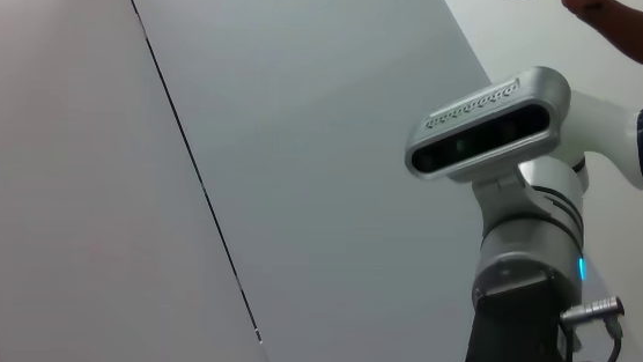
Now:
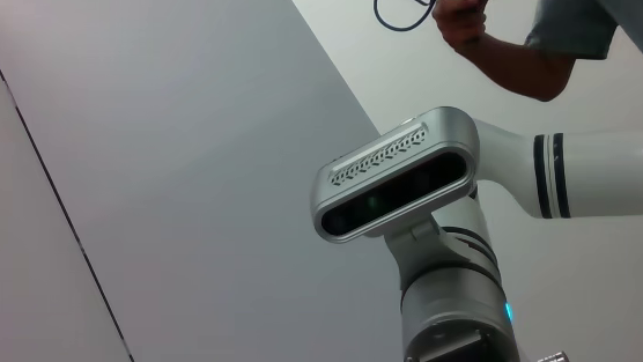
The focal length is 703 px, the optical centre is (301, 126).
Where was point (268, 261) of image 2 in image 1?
[372, 207]
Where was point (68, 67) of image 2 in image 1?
[196, 6]
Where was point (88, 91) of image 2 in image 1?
[213, 31]
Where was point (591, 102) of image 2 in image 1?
out of view
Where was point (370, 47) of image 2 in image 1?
[492, 6]
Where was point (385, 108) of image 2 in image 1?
[502, 70]
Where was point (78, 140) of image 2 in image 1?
[201, 76]
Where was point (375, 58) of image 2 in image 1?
[496, 17]
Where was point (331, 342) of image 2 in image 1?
[427, 291]
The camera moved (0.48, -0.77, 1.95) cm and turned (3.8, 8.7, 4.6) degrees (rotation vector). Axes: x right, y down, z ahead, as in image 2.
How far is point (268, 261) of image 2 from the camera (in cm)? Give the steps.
Same point in image 1: (372, 207)
Lens distortion: small
With the camera's turn undone = (372, 207) rotated by (-3.8, -8.7, -4.6) degrees = (273, 253)
Parallax in y = 253 - 261 = -8 px, too small to triangulate
Depth ~ 88.1 cm
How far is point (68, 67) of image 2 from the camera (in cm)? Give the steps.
Same point in image 1: (196, 6)
Lens distortion: small
With the camera's turn undone = (196, 6) rotated by (-3.8, -8.7, -4.6) degrees = (77, 63)
Parallax in x = 77 - 68 = 9 px, too small to triangulate
Depth ~ 100.4 cm
